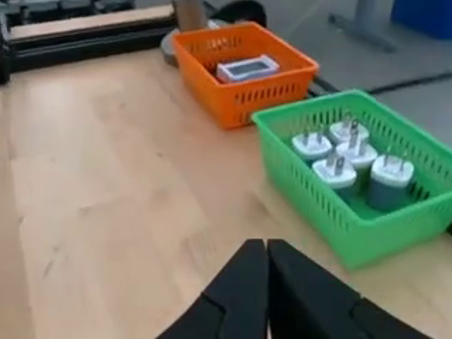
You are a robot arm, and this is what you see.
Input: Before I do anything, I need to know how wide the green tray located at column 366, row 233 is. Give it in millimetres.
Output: approx. 151 millimeters
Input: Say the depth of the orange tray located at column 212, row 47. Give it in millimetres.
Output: approx. 561 millimeters
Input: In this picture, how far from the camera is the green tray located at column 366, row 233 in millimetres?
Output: approx. 292 millimeters
